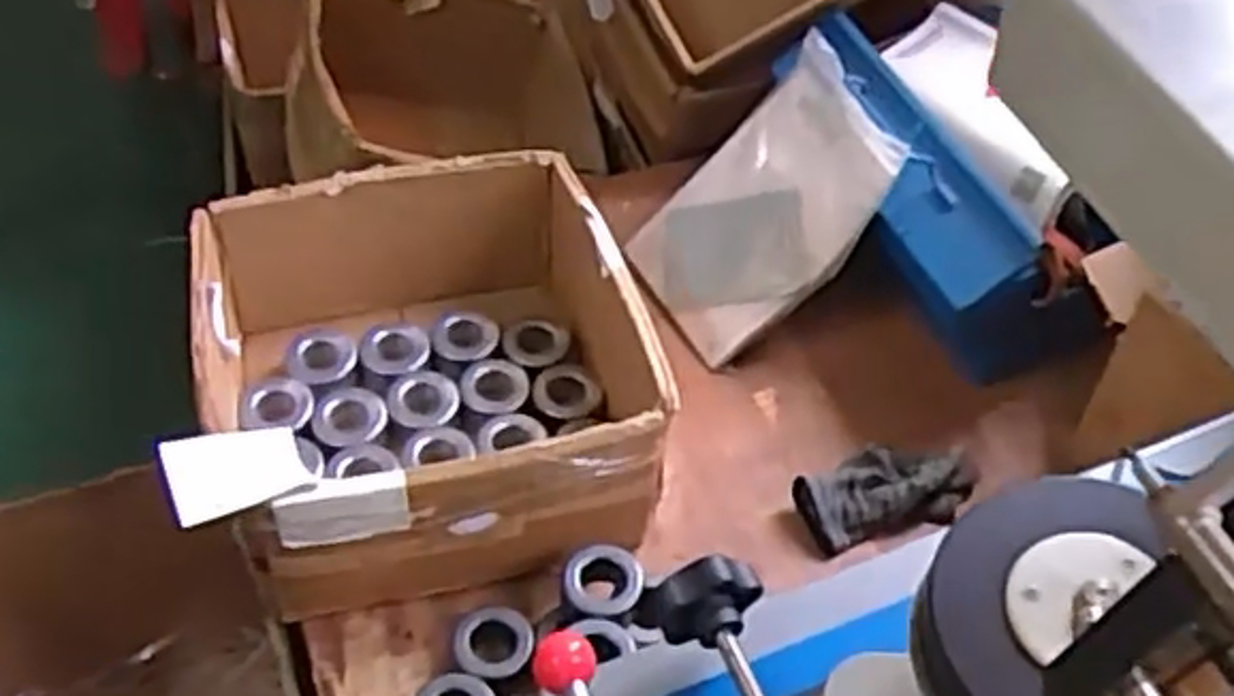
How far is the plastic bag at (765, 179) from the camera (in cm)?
118.0
